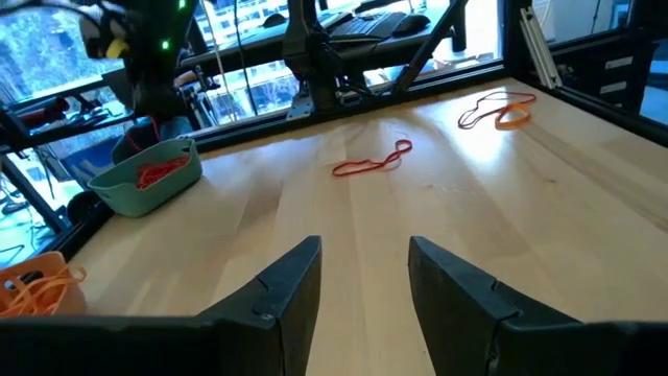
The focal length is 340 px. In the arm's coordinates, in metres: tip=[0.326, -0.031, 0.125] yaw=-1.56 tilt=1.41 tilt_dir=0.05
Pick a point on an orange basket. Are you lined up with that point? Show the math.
Orange basket: at (49, 297)
Spot straight below the gripper: below the picture
Error right in the picture ≈ -0.306 m
Error up in the picture ≈ 0.131 m
Picture right, in the arm's axes = (cos(yaw), sin(yaw)) = (cos(-1.56), sin(-1.56)) = (0.011, -1.000)
Picture up, in the arm's axes = (-sin(yaw), cos(yaw)) = (1.000, 0.011)
Move = error right × picture right + error up × picture up = -0.306 × (0.011, -1.000) + 0.131 × (1.000, 0.011) = (0.128, 0.307) m
Goal = tip + move = (0.326, -0.031) + (0.128, 0.307) = (0.454, 0.276) m
Length of the move = √(0.128² + 0.307²) = 0.333 m
Lined up (within 0.02 m)? 0.333 ≥ 0.02, so no
